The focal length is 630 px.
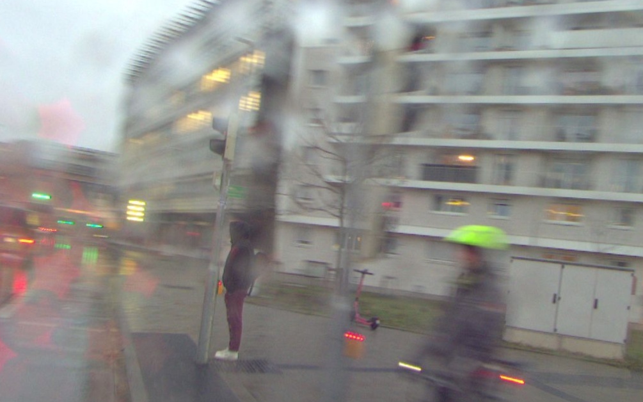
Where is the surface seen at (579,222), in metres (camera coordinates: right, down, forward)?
(15.70, 1.24, 37.65)

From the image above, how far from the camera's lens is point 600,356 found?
41.2ft

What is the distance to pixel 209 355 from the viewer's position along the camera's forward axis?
8.21 m

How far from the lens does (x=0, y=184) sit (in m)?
8.95

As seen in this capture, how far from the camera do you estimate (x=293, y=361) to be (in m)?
8.83

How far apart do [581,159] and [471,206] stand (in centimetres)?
728

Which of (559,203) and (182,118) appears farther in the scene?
(182,118)

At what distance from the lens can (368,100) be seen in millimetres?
4352

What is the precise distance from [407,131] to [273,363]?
5.25 meters

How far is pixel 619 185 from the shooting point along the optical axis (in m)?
36.7

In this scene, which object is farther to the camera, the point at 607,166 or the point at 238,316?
the point at 607,166

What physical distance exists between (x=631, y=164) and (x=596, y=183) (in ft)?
7.32

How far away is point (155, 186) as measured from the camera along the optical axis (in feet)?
226

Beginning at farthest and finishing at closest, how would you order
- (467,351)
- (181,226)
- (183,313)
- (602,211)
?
(181,226) > (602,211) > (183,313) > (467,351)

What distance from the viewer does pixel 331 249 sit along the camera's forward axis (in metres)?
46.0

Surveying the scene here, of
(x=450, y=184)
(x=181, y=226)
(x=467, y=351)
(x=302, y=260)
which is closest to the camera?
(x=467, y=351)

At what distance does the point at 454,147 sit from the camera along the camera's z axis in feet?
137

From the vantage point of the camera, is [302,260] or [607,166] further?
[302,260]

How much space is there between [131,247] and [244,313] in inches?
2455

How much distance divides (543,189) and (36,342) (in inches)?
1354

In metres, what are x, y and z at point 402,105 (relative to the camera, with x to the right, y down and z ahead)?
(0.52, -0.58, 4.07)

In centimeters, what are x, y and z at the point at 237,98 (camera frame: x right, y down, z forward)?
(-109, -127, 850)

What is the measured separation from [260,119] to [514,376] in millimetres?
48169
